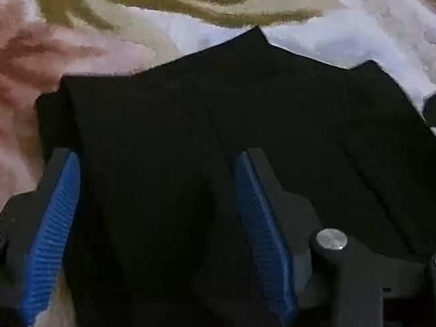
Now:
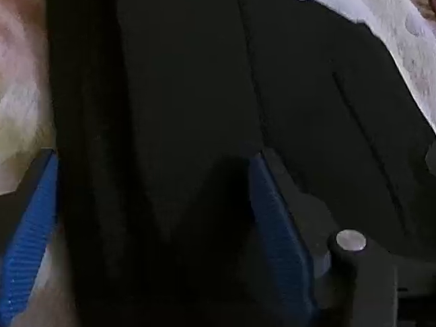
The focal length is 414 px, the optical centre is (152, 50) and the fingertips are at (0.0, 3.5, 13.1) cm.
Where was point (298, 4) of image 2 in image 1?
[278, 79]
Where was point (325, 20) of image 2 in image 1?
[315, 81]
